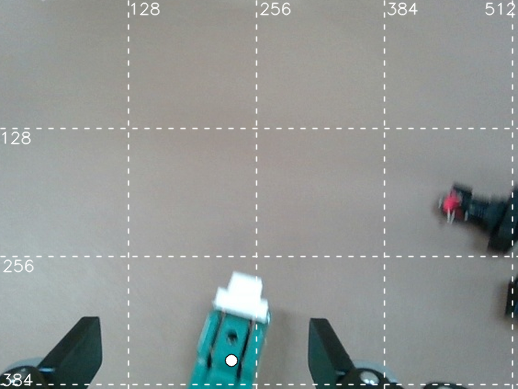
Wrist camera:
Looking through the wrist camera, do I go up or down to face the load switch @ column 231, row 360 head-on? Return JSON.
{"result": "down"}
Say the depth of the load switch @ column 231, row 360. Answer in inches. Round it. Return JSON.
{"result_in": 9}
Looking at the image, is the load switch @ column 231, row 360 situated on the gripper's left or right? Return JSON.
{"result": "right"}
